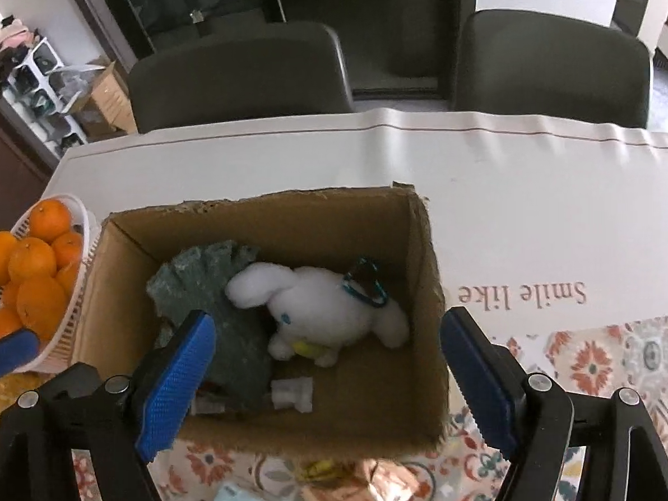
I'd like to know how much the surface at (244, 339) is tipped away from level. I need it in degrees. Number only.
70
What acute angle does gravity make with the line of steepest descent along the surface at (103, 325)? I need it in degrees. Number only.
1
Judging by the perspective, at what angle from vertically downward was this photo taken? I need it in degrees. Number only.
27
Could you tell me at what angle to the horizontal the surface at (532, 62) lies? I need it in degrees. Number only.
57
